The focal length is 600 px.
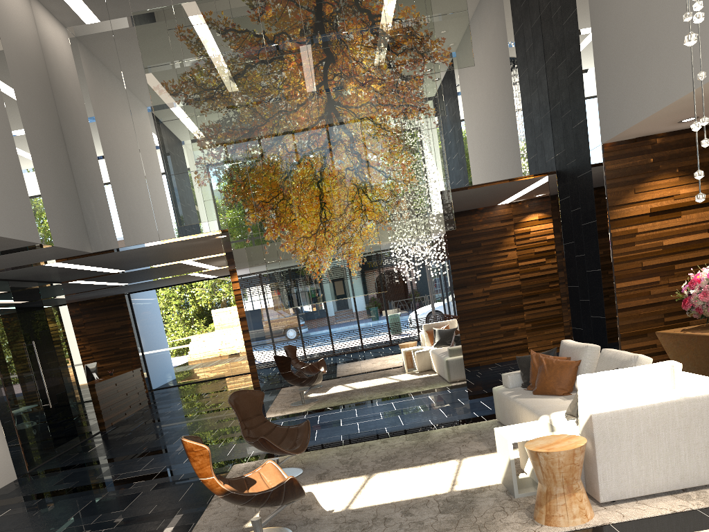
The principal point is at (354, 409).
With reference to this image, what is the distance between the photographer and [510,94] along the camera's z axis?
7.57 m

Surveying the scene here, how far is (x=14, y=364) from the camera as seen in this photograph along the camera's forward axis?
877 cm

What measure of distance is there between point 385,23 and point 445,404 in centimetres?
460

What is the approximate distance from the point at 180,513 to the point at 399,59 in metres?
5.39

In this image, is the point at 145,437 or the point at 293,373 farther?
the point at 145,437

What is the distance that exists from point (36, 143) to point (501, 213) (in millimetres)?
7361

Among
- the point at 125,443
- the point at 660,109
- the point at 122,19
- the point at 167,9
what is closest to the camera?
the point at 660,109

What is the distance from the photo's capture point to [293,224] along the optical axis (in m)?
6.91

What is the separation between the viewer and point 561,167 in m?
7.56

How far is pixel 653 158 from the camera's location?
6427 millimetres

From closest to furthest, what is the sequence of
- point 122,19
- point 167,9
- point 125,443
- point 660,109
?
point 660,109
point 167,9
point 122,19
point 125,443

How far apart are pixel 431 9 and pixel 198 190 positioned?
324 centimetres

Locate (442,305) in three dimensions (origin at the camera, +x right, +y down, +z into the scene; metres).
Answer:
(1.18, -1.39, 8.04)

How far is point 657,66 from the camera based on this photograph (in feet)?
17.0

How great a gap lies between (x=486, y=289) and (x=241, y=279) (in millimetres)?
4929

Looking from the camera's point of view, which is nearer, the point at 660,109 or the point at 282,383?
the point at 660,109

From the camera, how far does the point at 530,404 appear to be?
554 centimetres

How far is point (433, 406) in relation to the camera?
8.26 metres

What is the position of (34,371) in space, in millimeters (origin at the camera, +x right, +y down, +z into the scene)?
(-4980, -590, 9305)

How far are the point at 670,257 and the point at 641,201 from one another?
0.70m

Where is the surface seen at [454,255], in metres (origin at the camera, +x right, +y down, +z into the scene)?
(1.80, -2.77, 10.76)

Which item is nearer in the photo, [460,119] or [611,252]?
[611,252]

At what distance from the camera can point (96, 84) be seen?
7.43 metres
